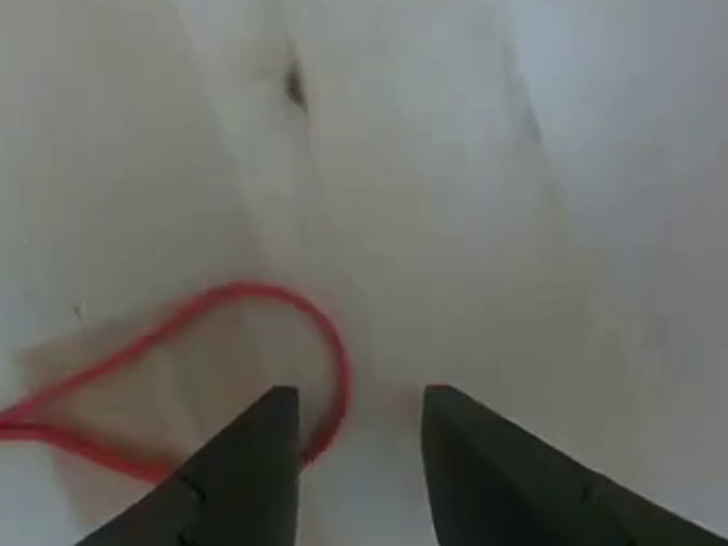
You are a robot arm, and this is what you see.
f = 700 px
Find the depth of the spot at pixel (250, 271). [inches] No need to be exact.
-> 4 inches
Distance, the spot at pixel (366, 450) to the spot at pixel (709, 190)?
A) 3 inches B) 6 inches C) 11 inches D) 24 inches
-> A
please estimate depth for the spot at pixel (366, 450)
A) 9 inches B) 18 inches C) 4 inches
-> C
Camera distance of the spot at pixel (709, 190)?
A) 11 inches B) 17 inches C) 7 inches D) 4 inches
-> D
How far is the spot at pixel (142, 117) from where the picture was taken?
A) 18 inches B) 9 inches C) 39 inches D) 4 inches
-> D
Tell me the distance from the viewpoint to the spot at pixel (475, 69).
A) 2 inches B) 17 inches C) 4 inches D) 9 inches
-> C
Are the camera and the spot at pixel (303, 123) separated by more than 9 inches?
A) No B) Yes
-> A
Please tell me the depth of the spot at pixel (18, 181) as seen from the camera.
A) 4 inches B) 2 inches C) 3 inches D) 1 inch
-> A
